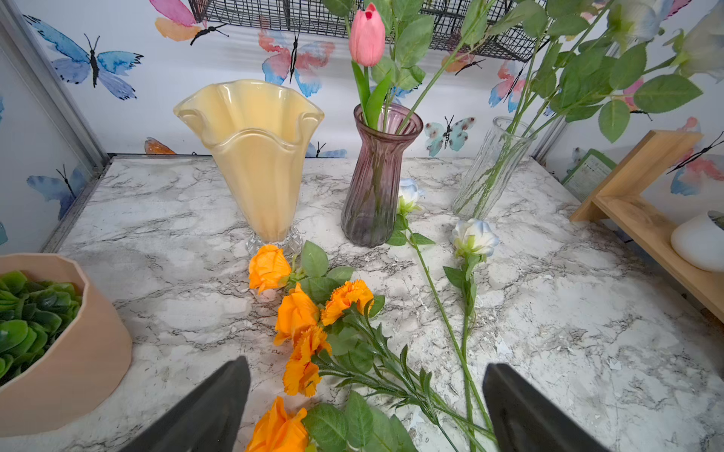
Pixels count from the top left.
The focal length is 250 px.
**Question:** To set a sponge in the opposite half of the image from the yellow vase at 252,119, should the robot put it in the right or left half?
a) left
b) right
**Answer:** b) right

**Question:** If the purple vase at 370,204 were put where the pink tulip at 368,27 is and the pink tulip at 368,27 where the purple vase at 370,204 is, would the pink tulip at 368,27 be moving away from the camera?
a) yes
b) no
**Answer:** a) yes

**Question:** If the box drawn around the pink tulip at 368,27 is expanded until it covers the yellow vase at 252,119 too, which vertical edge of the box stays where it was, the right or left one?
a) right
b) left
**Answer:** a) right

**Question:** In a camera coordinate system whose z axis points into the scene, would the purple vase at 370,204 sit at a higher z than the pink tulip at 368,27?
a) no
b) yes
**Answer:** b) yes

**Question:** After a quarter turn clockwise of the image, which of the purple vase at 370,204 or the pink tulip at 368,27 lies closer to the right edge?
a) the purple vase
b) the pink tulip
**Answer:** b) the pink tulip

